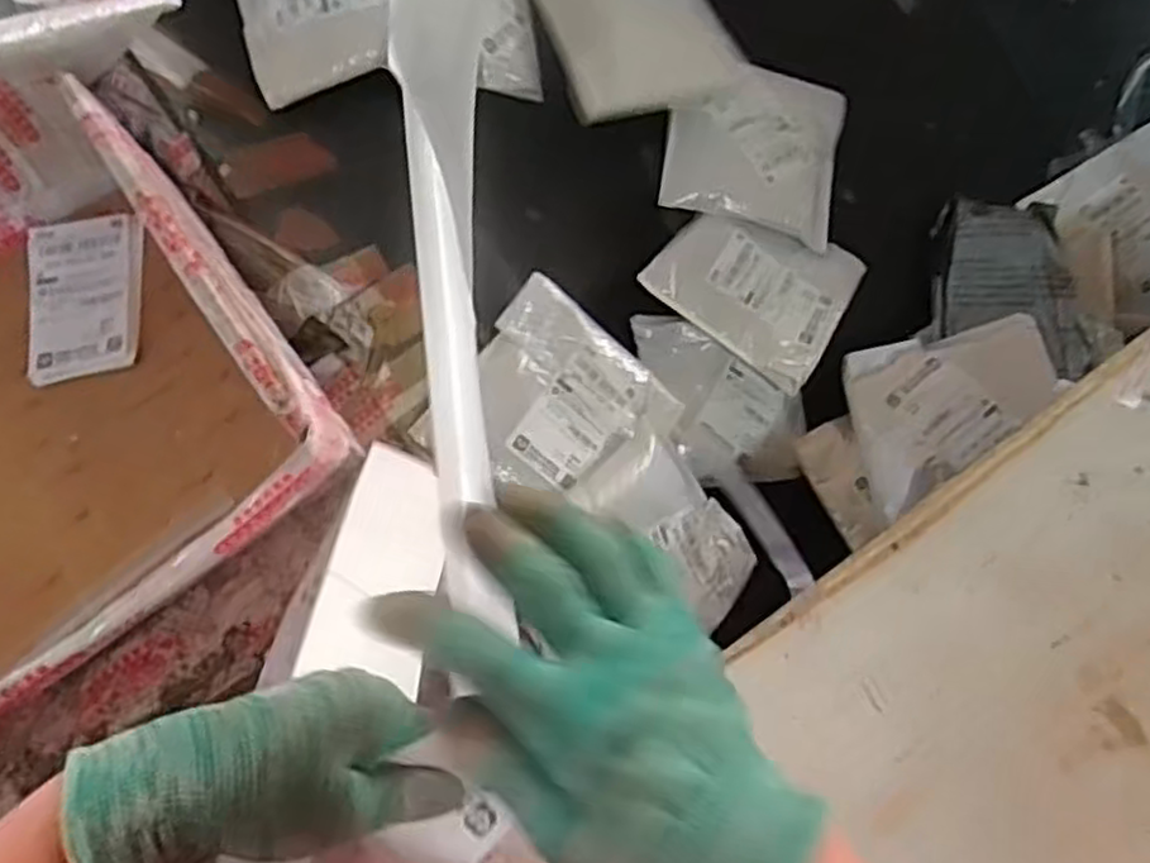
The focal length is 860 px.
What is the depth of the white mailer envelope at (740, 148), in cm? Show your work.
Endpoints: (668, 124), (834, 172)
Actual size ≈ 18.9 cm
Size in the image = √((834 − 668)² + (172 − 124)²) = 173 px
Distance = focal length × actual size ÷ size in the image = 860 × 18.9 ÷ 173 = 94.0 cm
